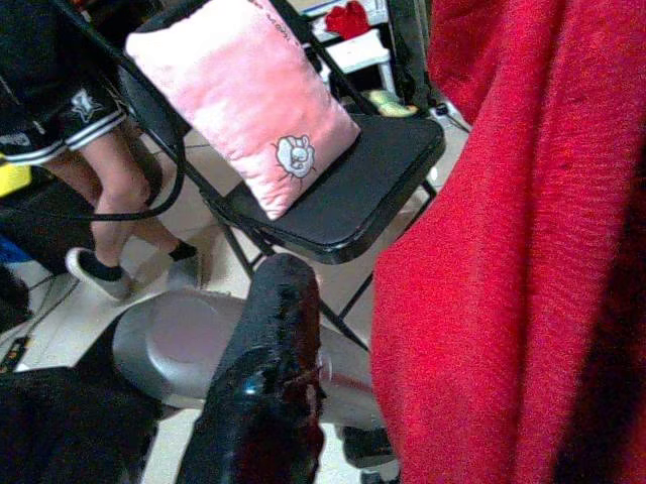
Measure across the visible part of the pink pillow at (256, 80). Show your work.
True span ≈ 24.8 cm
Endpoints: (199, 130), (299, 44)
Span in pixels = sqrt((299 - 199)^2 + (130 - 44)^2) = 132 px
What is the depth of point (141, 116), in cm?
73.2
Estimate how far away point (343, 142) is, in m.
0.849
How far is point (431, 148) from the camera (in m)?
0.817
